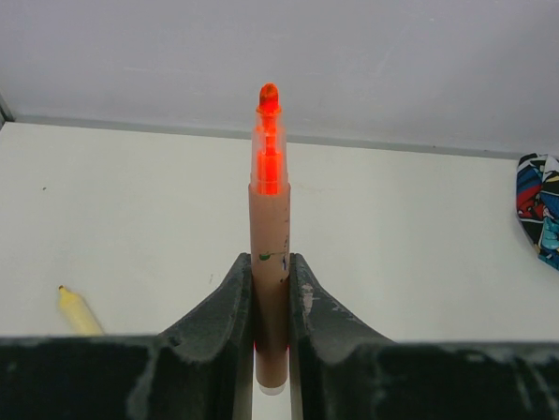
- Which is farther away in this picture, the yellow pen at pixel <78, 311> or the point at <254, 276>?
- The yellow pen at pixel <78, 311>.
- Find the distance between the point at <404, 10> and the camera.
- 50.3cm.
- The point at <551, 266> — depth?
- 54.2cm.
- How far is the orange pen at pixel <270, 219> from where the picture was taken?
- 10.3cm.
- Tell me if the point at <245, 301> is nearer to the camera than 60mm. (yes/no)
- No.
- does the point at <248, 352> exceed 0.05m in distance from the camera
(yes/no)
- Yes.
